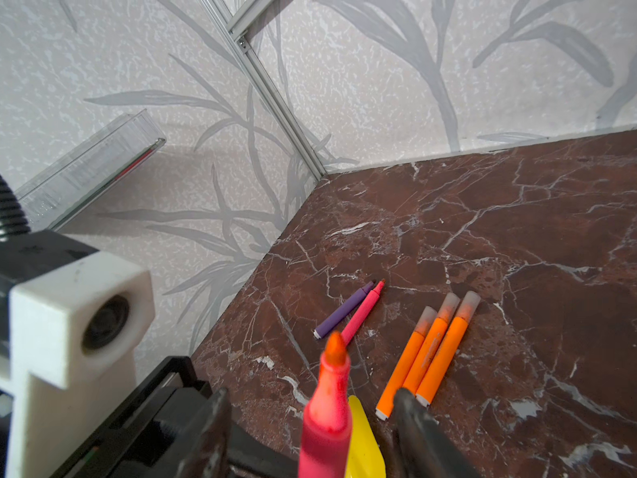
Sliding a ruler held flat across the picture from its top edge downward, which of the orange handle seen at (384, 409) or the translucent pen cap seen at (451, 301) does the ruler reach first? the translucent pen cap
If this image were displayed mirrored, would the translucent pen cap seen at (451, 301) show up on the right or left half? left
